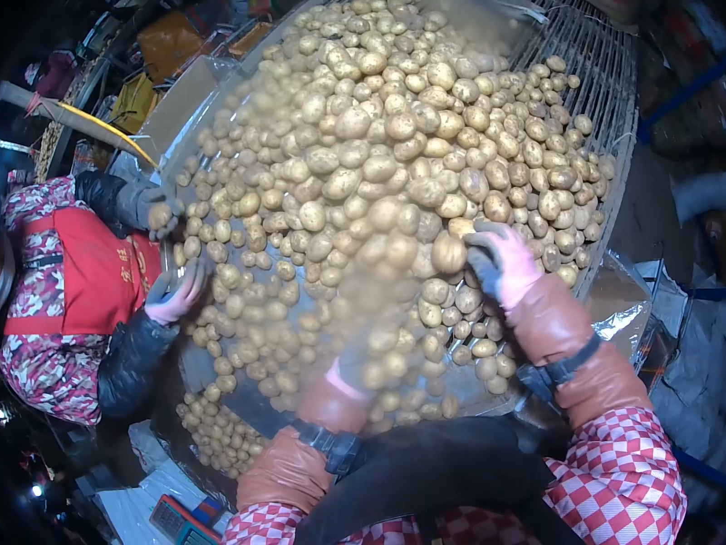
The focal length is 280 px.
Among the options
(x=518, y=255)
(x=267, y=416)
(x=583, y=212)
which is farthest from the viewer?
(x=267, y=416)

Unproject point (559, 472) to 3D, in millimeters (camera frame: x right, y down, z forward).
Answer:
(168, 178, 151)

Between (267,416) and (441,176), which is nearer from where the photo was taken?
(441,176)

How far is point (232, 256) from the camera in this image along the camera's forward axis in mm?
589

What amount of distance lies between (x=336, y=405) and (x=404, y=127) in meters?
0.427

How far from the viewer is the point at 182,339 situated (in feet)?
1.906

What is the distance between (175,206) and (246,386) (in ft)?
1.419

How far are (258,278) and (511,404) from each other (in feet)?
1.964

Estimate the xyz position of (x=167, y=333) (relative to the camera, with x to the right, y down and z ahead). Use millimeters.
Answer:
(-371, 113, 421)

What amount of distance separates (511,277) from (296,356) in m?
0.434

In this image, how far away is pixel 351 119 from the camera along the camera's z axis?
379mm

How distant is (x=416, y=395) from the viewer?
51.3 centimetres

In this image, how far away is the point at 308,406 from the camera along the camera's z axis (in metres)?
0.529

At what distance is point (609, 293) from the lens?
22.55 inches

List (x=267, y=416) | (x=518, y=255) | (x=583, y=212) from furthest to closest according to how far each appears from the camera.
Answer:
1. (x=267, y=416)
2. (x=583, y=212)
3. (x=518, y=255)

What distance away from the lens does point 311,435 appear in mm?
355

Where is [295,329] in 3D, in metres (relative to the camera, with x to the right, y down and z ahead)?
(-0.140, 0.117, 0.557)

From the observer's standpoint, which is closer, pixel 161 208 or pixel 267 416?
pixel 161 208

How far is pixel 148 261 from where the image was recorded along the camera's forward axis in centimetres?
54.3

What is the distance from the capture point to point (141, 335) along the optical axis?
377 millimetres

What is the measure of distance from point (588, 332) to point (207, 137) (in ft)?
2.857

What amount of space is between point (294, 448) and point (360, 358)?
0.172 meters

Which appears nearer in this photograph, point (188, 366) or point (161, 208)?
point (161, 208)
